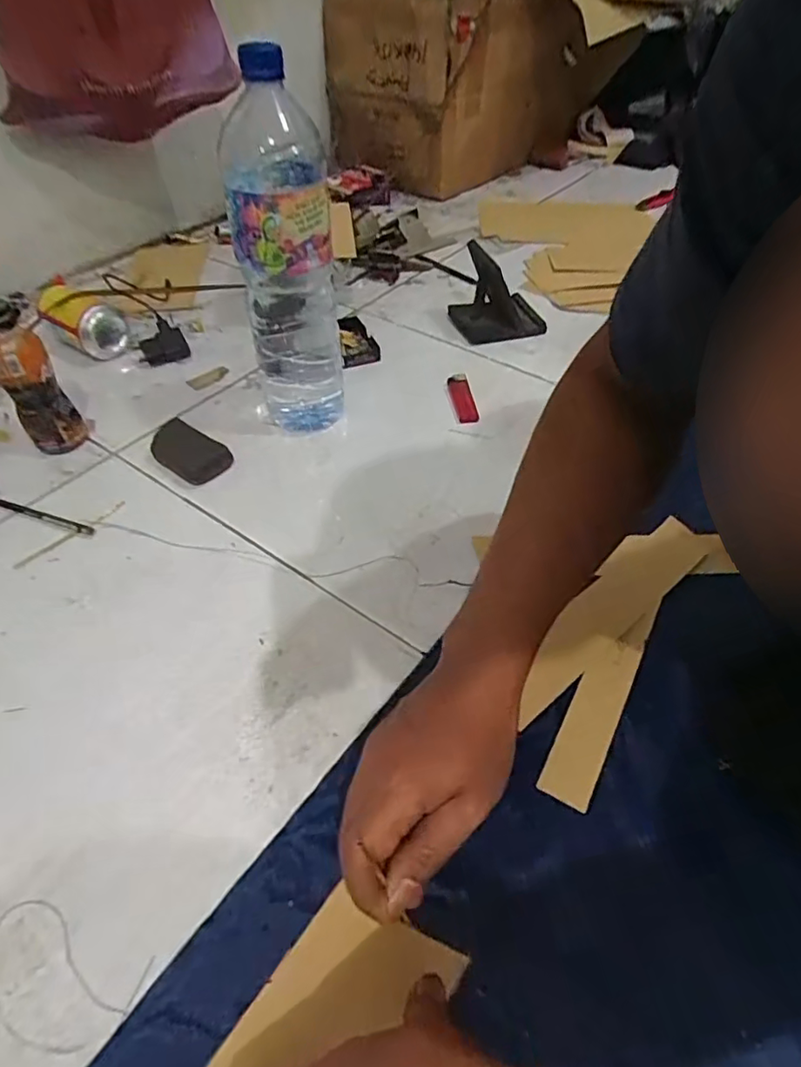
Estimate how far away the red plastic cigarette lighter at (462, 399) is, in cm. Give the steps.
Edges: (454, 375), (470, 424)
Physical span ≈ 6.0 cm
Span in pixels = √((470 - 454)² + (424 - 375)²) = 52 px
Focal length ≈ 570 px
Depth = focal length × physical span / span in pixels = 570 × 6.0 / 52 = 65.8 cm
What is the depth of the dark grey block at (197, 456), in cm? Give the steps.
Edges: (155, 433), (224, 473)
Physical span ≈ 8.1 cm
Span in pixels = √((224 - 155)² + (473 - 433)²) = 80 px
Depth = focal length × physical span / span in pixels = 570 × 8.1 / 80 = 57.7 cm
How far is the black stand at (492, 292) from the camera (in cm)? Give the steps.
Edges: (467, 243), (542, 335)
Physical span ≈ 15.6 cm
Span in pixels = √((542 - 467)² + (335 - 243)²) = 119 px
Depth = focal length × physical span / span in pixels = 570 × 15.6 / 119 = 74.7 cm
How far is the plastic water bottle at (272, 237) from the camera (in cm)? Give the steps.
Edges: (252, 41), (314, 432)
Physical span ≈ 36.5 cm
Span in pixels = √((314 - 252)² + (432 - 41)²) = 396 px
Depth = focal length × physical span / span in pixels = 570 × 36.5 / 396 = 52.5 cm
